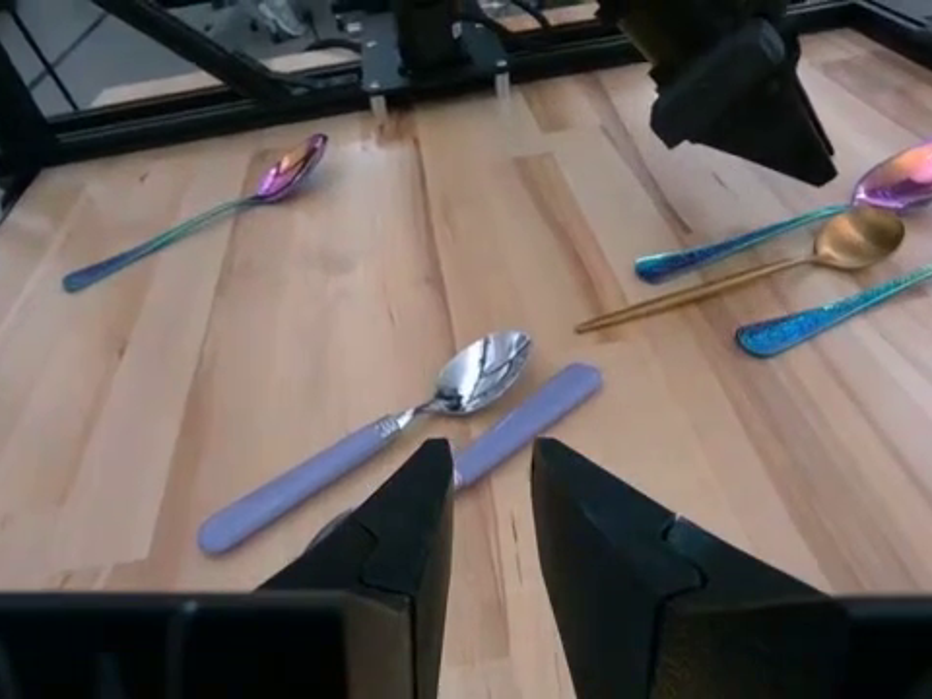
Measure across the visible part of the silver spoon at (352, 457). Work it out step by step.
Actual span ≈ 16.3 cm
Edges: (210, 552), (529, 341)
Span in the image = sqrt((529 - 210)^2 + (552 - 341)^2) = 382 px
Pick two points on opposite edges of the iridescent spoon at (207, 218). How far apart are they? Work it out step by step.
Actual span ≈ 19.1 cm
Edges: (79, 291), (322, 153)
Span in the image = sqrt((322 - 79)^2 + (291 - 153)^2) = 279 px
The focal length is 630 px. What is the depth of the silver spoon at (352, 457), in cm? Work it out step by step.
Distance = focal length * actual span / span in the image = 630 * 16.3 / 382 = 26.9 cm
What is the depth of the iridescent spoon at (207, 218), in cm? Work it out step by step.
Distance = focal length * actual span / span in the image = 630 * 19.1 / 279 = 43.1 cm
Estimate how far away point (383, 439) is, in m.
0.28
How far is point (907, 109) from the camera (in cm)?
43.4
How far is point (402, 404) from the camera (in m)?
0.30
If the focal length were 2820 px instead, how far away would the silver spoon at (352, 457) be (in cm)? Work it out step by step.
Distance = focal length * actual span / span in the image = 2820 * 16.3 / 382 = 120.3 cm
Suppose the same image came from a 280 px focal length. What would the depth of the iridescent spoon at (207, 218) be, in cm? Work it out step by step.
Distance = focal length * actual span / span in the image = 280 * 19.1 / 279 = 19.2 cm
